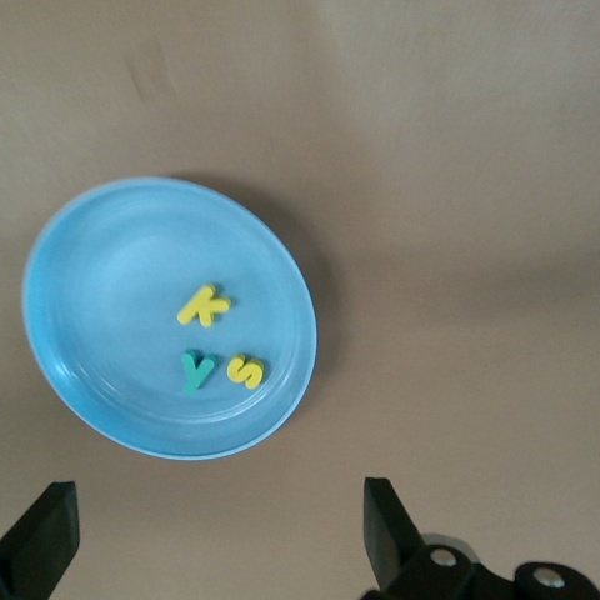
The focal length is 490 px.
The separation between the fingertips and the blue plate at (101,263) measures 0.204 m.
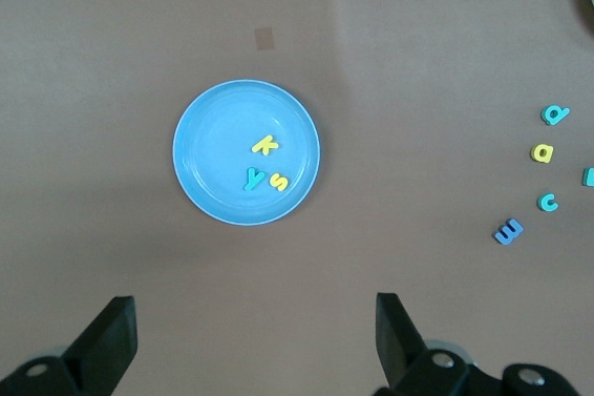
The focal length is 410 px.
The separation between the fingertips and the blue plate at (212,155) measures 0.414 m.
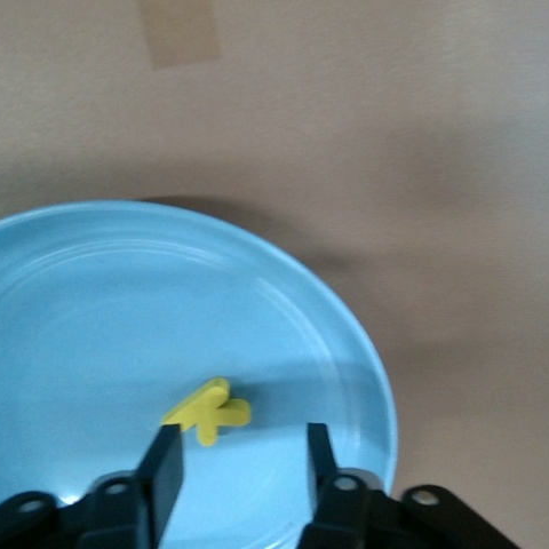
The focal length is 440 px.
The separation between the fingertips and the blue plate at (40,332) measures 0.089 m.
